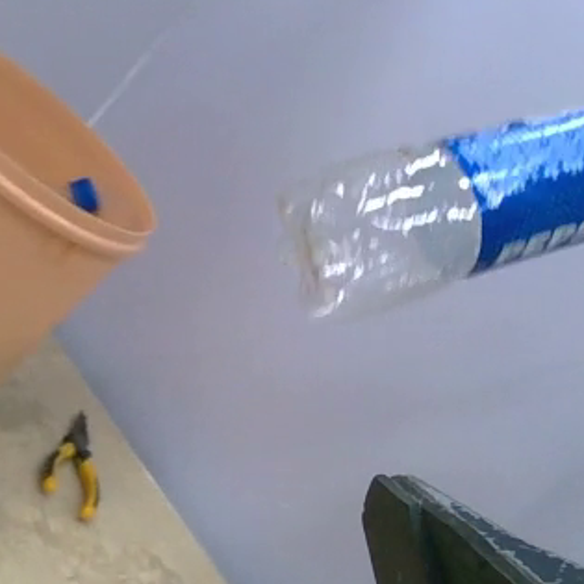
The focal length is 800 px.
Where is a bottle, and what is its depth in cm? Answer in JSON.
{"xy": [414, 219], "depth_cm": 32.3}
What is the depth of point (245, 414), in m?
0.885
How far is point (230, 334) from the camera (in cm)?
89.7
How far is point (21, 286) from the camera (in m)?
0.553
